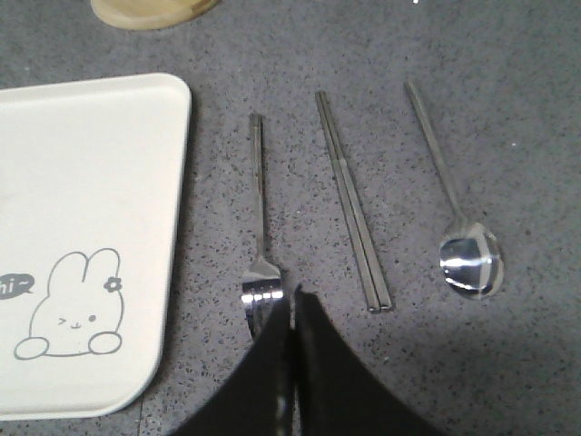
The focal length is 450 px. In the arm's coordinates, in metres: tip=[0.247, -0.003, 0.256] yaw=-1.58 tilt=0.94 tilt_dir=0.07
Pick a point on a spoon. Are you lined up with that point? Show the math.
Spoon: at (470, 258)
Going straight down, the gripper lands at: (330, 419)
Error right in the image ≈ 0.092 m
Error up in the image ≈ 0.088 m
Image right, in the arm's axes = (cos(yaw), sin(yaw)) = (cos(-1.58), sin(-1.58)) = (-0.009, -1.000)
Image up, in the arm's axes = (-sin(yaw), cos(yaw)) = (1.000, -0.009)
Move = error right × image right + error up × image up = 0.092 × (-0.009, -1.000) + 0.088 × (1.000, -0.009) = (0.087, -0.093) m
New position = tip + move = (0.247, -0.003) + (0.087, -0.093) = (0.334, -0.096) m
Length of the move = √(0.087² + (-0.093)²) = 0.127 m
Lined up (within 0.02 m)? 0.127 ≥ 0.02, so no
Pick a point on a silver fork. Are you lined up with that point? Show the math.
Silver fork: at (260, 279)
Going straight down, the gripper lands at: (330, 419)
Error right in the image ≈ -0.037 m
Error up in the image ≈ 0.079 m
Image right, in the arm's axes = (cos(yaw), sin(yaw)) = (cos(-1.58), sin(-1.58)) = (-0.009, -1.000)
Image up, in the arm's axes = (-sin(yaw), cos(yaw)) = (1.000, -0.009)
Move = error right × image right + error up × image up = -0.037 × (-0.009, -1.000) + 0.079 × (1.000, -0.009) = (0.079, 0.036) m
New position = tip + move = (0.247, -0.003) + (0.079, 0.036) = (0.326, 0.033) m
Length of the move = √(0.079² + 0.036²) = 0.087 m
Lined up (within 0.02 m)? 0.087 ≥ 0.02, so no
